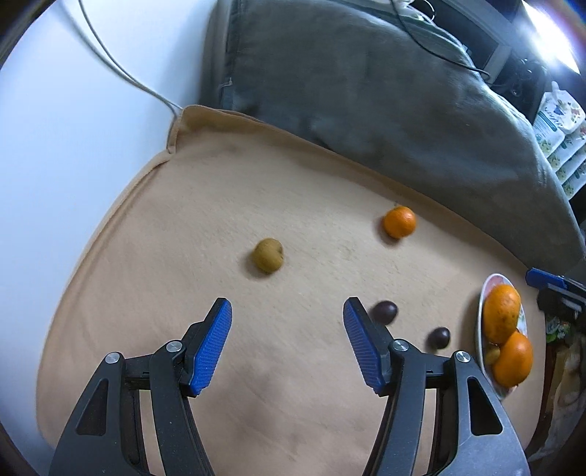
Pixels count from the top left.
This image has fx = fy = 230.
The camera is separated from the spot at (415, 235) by 0.245 meters.
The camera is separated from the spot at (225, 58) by 0.185 meters.
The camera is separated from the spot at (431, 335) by 0.187 meters.
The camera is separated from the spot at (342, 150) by 0.251 meters.
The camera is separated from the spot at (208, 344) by 0.082 meters.
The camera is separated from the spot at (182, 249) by 0.177 meters.
